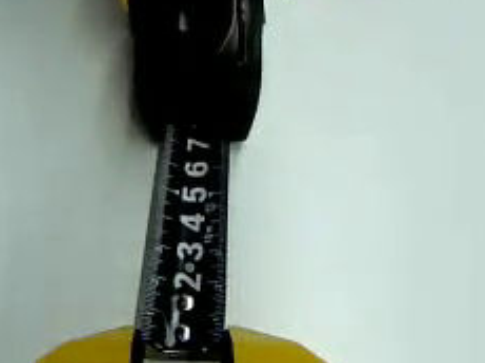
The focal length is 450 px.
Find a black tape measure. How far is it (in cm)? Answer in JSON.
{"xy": [182, 304], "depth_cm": 12.2}
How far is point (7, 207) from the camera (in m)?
0.156
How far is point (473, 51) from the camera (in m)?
0.201
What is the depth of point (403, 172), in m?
0.160
